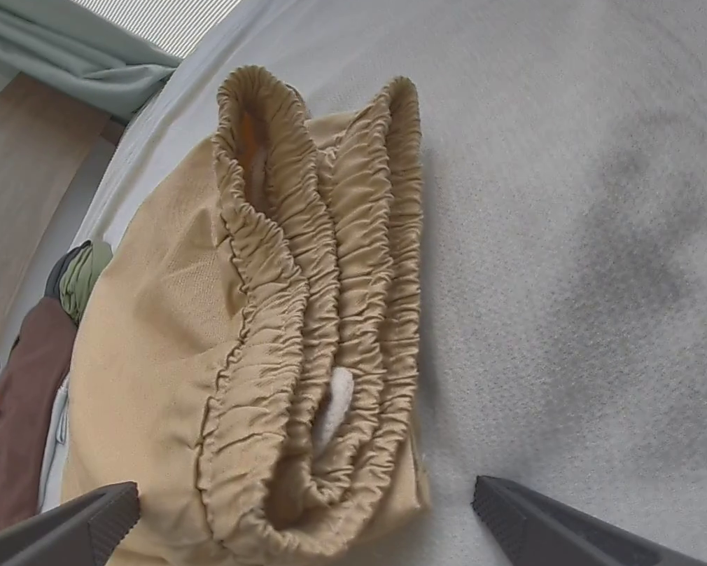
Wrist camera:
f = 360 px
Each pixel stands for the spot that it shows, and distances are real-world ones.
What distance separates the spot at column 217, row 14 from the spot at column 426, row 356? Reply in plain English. 1.32m or so.
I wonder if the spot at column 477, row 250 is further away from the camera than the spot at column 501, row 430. Yep.
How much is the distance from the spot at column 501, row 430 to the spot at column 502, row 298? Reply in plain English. approx 0.03m
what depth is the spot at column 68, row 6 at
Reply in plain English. It's about 0.75m away.
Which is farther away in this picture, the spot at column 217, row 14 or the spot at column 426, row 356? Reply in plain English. The spot at column 217, row 14, I'd say.
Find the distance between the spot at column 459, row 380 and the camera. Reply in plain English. 0.08m, roughly.
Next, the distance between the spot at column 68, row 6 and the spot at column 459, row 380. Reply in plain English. Best guess: 1.41m.
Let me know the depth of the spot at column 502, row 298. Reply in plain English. I'd say 0.09m.
